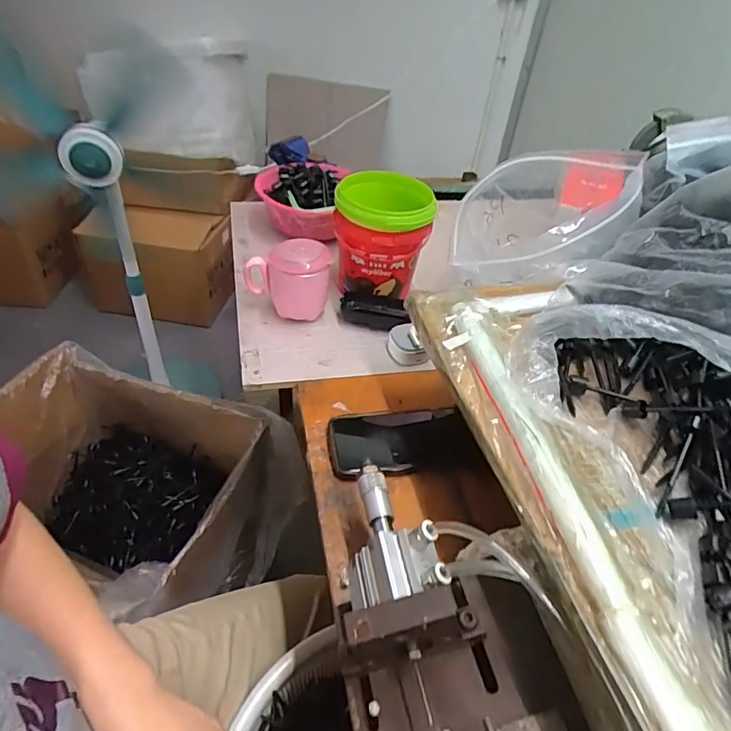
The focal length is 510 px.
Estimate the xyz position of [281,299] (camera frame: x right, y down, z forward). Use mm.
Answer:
(-113, -88, 679)

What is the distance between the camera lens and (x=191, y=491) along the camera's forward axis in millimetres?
1054

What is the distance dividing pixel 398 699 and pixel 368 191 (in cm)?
60.5

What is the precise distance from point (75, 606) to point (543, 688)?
1.115ft

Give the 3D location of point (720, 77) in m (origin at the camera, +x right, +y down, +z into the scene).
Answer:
(0.738, -0.599, 1.060)

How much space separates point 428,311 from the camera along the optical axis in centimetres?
51.1

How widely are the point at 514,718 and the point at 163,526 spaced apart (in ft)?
2.83

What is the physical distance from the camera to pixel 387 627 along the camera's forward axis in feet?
1.04

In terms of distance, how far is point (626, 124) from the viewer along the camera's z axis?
1.22 m

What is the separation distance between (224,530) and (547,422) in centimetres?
54.6

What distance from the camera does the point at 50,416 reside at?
1.07 meters

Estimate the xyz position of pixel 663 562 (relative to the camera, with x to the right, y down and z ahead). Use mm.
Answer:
(189, 125, 323)

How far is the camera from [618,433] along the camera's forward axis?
39.6 centimetres

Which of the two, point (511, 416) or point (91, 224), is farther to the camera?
point (91, 224)

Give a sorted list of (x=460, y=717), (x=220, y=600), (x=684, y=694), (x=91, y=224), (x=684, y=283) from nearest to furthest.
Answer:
(x=684, y=694)
(x=460, y=717)
(x=684, y=283)
(x=220, y=600)
(x=91, y=224)

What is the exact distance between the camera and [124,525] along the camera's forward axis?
3.392 feet

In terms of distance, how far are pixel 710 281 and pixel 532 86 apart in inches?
62.22

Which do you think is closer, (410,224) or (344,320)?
(410,224)

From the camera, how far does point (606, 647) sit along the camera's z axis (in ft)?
0.92

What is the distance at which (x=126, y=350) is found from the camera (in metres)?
1.82

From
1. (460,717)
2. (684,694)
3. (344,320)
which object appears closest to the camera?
(684,694)

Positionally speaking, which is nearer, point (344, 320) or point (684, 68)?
point (344, 320)

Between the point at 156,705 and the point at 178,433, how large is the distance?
73.3cm
